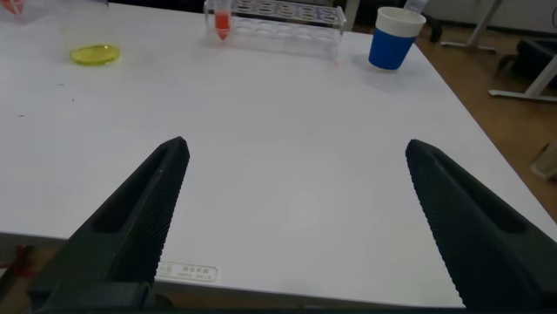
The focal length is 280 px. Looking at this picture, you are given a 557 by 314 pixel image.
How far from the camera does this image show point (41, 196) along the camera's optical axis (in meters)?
0.248

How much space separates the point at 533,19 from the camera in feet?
10.020

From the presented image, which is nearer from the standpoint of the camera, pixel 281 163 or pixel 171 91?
pixel 281 163

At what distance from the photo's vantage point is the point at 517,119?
6.027 feet

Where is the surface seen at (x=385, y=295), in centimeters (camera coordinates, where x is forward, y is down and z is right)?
(21.9, 10.5, 8.5)

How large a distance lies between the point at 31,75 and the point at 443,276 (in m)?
0.546

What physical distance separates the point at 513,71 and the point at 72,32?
120.69 inches

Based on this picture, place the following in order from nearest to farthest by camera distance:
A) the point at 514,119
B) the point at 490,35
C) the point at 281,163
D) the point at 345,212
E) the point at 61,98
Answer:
the point at 345,212, the point at 281,163, the point at 61,98, the point at 514,119, the point at 490,35

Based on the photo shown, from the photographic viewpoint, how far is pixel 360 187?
0.298 m

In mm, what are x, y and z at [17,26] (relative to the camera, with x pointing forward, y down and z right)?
(494, -235, -455)

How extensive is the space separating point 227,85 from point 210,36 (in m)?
0.179

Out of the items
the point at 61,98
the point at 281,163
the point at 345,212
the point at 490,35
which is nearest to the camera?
the point at 345,212

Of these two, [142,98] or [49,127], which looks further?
[142,98]

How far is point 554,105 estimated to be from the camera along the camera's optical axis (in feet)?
6.619

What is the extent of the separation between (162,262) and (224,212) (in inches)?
2.60

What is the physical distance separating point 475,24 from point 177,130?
3907mm

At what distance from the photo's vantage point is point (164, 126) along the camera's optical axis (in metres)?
0.337

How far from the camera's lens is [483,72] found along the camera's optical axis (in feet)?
7.562

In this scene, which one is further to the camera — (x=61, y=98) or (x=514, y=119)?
(x=514, y=119)

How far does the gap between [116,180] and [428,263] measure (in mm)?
295

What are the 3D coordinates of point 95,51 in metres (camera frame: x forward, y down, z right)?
(0.417, -0.161, -0.269)

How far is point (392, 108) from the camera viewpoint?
1.381ft

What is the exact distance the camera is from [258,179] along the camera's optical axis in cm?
29.2
